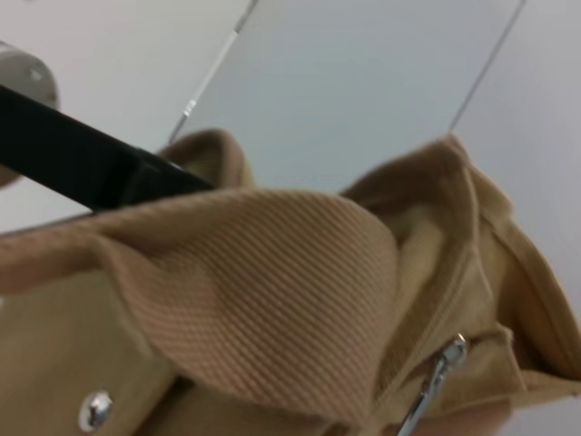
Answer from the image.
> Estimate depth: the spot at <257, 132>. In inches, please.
29.6 in
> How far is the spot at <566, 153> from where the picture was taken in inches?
21.4 in
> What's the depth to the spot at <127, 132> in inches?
29.5 in
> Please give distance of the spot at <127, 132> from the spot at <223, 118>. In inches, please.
5.3 in
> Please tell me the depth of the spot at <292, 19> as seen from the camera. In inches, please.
31.3 in
